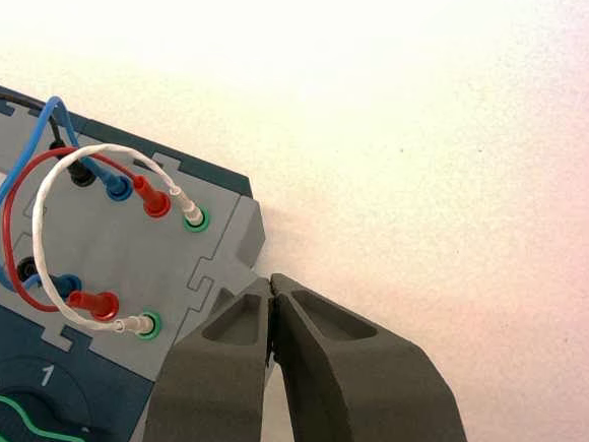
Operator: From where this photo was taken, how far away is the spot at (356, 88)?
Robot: 12.9 inches
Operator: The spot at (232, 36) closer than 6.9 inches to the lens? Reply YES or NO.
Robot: NO
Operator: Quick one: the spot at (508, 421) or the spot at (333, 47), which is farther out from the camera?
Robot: the spot at (333, 47)
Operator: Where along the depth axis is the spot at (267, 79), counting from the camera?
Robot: 13.0 inches
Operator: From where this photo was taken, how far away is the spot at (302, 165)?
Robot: 12.2 inches
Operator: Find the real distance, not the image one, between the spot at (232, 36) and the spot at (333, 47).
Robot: 3.2 inches
